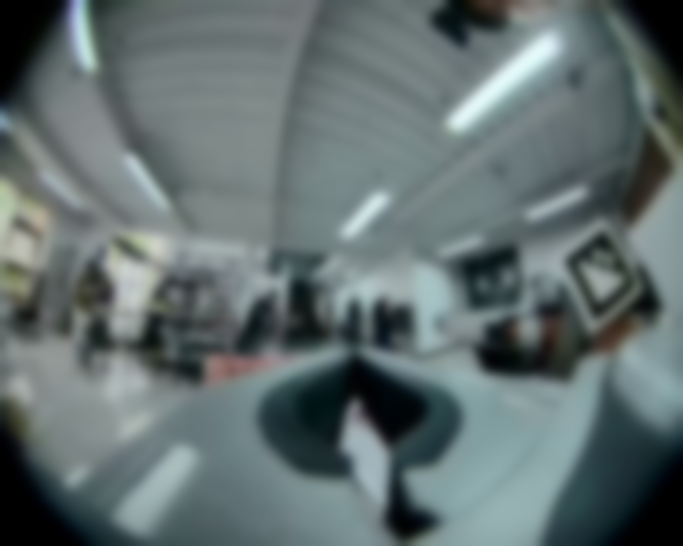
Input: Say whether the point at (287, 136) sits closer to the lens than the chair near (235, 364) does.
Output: No
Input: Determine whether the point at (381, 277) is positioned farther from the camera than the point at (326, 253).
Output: Yes
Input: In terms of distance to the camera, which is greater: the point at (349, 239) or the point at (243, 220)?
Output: The point at (349, 239)
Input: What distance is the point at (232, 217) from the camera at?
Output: About 9.3 ft
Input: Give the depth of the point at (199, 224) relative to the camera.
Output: About 9.6 ft
